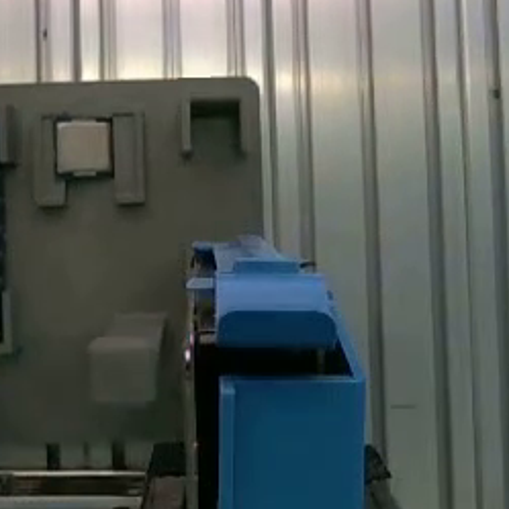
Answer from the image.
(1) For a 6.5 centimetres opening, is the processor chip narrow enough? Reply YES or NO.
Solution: YES
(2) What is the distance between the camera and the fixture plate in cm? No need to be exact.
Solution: Seen from the camera, the fixture plate lies at a depth of 49 centimetres.
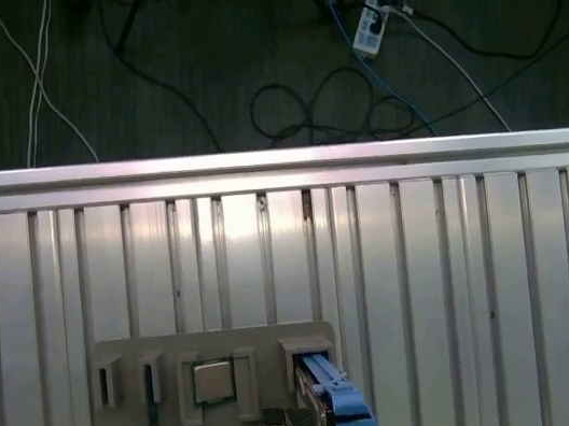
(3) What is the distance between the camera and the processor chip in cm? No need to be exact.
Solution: Seen from the camera, the processor chip lies at a depth of 35 centimetres.
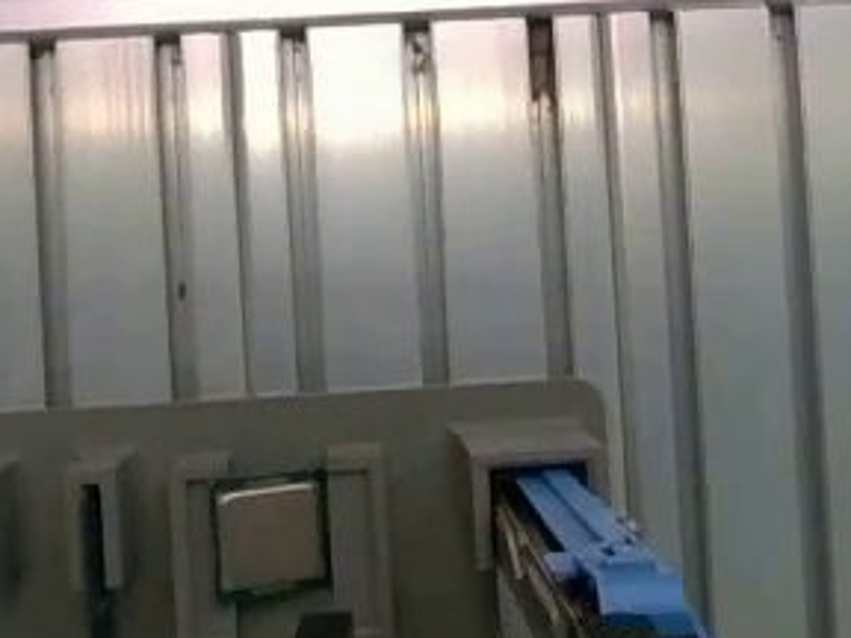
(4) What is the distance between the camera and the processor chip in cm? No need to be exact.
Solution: Seen from the camera, the processor chip lies at a depth of 35 centimetres.
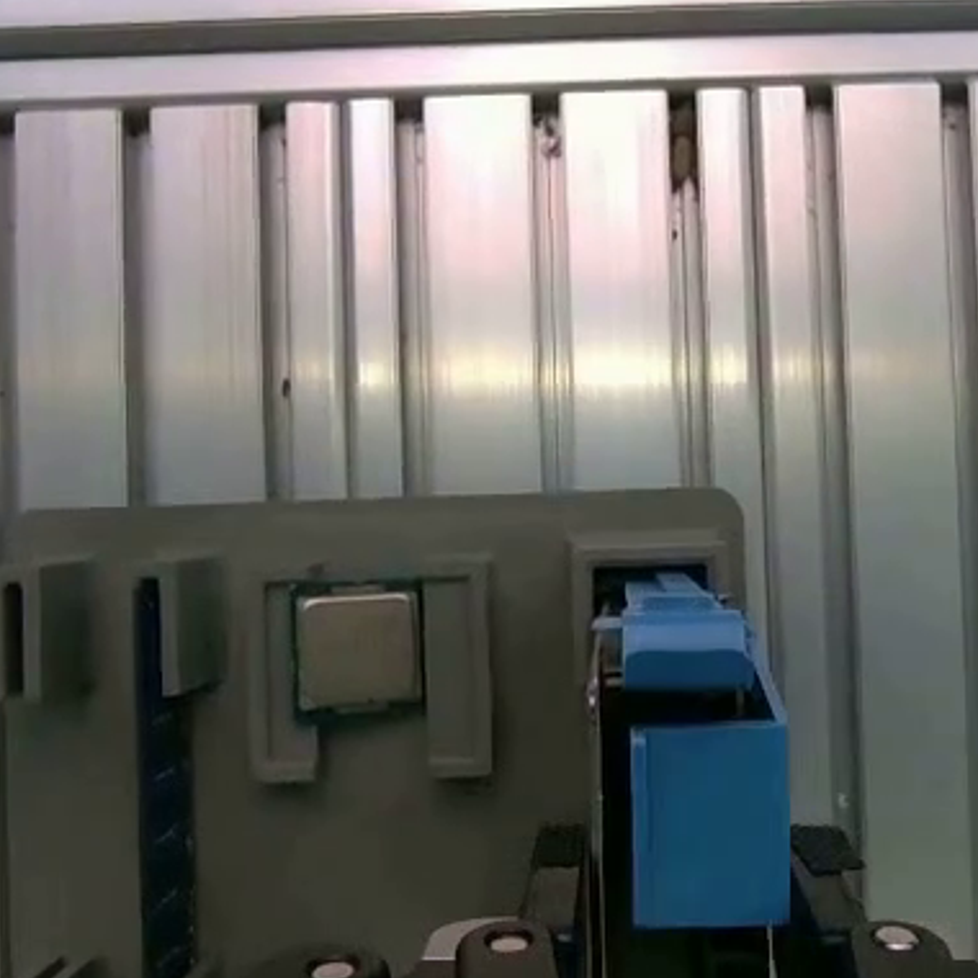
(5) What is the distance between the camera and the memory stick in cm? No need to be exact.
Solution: Seen from the camera, the memory stick lies at a depth of 27 centimetres.
